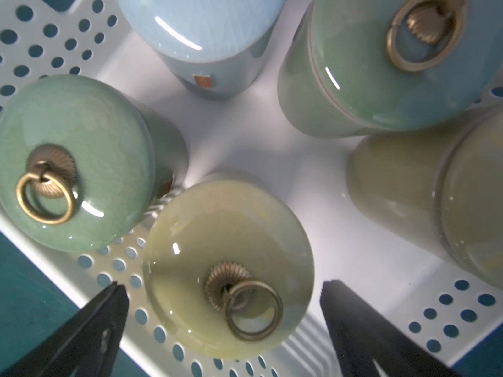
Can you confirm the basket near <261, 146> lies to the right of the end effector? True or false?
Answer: true
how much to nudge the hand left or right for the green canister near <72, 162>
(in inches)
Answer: For the green canister near <72, 162>: 2.5 inches left.
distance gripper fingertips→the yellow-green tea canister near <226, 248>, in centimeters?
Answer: Distance is 2.4 centimeters.
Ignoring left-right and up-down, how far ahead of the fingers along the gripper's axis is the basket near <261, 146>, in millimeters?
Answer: Something like 107 millimeters.
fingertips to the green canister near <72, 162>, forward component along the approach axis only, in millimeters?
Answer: Looks like 19 millimeters.
